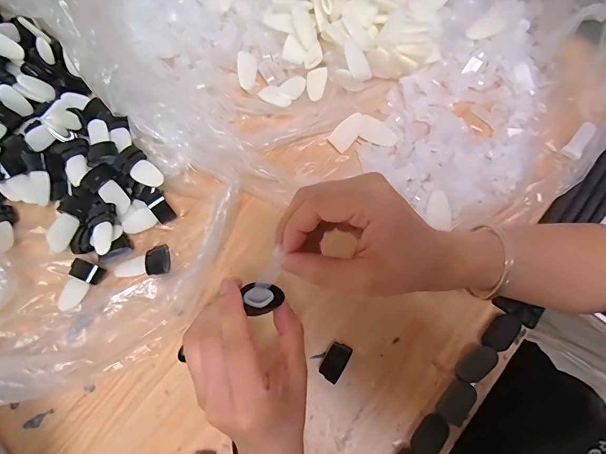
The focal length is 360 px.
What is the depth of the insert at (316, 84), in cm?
39.6
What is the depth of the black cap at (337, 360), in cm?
33.1
